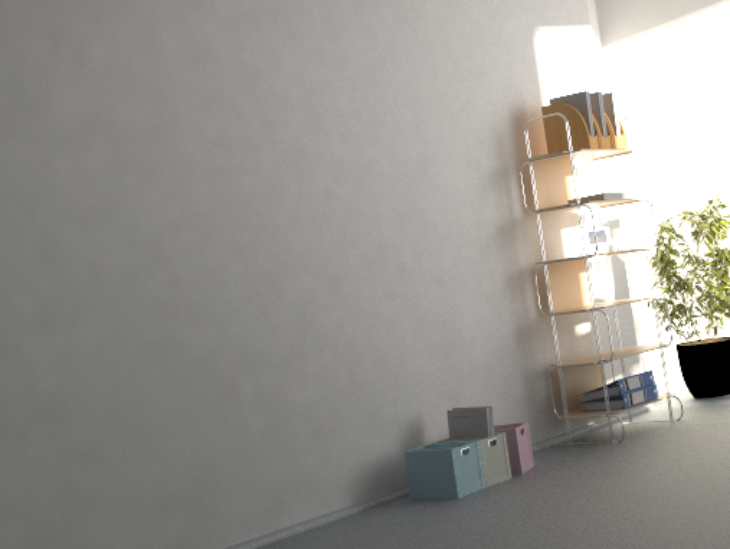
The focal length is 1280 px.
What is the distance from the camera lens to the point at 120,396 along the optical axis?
4373mm

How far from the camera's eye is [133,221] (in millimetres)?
4489

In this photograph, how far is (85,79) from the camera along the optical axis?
4409 millimetres

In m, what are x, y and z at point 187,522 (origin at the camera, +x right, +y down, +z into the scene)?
(-0.60, 0.85, 4.52)

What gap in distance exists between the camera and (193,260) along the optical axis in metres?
4.66

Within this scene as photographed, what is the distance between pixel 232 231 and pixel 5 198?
93cm

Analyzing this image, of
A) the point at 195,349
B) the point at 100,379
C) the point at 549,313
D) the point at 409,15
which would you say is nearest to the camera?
the point at 100,379

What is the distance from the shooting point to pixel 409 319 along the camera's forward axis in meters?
5.50

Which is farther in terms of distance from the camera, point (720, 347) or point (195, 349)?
point (720, 347)

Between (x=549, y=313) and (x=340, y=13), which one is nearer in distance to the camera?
(x=340, y=13)

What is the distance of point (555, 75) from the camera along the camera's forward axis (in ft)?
21.6

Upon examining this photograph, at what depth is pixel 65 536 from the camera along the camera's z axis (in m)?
4.16

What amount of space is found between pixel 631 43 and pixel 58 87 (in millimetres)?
4293

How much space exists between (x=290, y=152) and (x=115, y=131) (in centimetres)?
82

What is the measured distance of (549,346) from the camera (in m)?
6.26

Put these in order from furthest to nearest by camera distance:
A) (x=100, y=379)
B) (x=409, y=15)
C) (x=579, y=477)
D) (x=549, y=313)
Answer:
(x=549, y=313)
(x=409, y=15)
(x=579, y=477)
(x=100, y=379)

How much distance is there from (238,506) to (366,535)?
477 millimetres

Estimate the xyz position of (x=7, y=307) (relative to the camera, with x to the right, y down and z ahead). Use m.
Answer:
(-1.10, 0.10, 4.10)

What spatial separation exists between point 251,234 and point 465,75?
1636 mm

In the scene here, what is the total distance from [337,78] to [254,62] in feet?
1.52

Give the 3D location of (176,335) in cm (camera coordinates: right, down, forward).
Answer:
(-65, 21, 457)

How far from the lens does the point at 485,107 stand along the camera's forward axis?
6088mm

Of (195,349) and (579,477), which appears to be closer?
(195,349)
